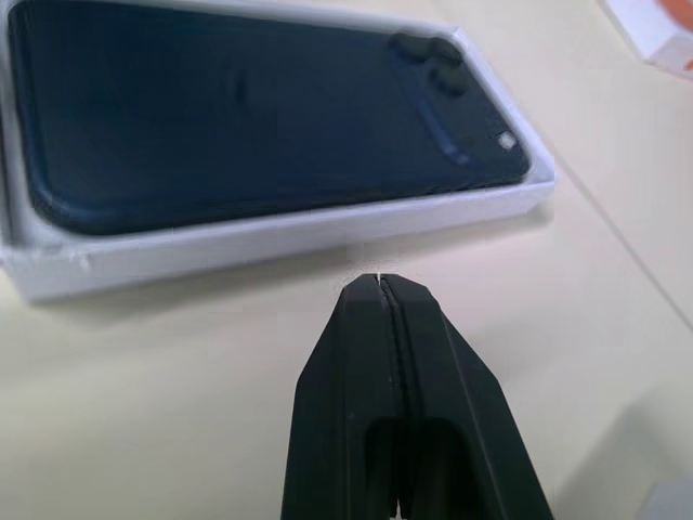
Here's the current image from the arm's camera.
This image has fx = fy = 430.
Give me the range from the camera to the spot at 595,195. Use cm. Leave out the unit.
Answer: 21.5
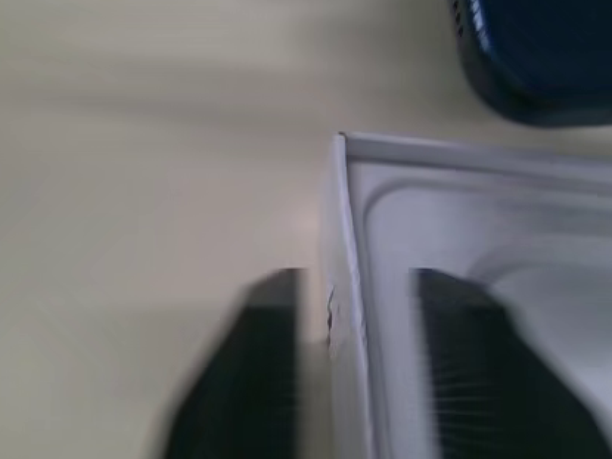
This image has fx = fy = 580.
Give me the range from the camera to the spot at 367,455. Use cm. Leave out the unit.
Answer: 9.2
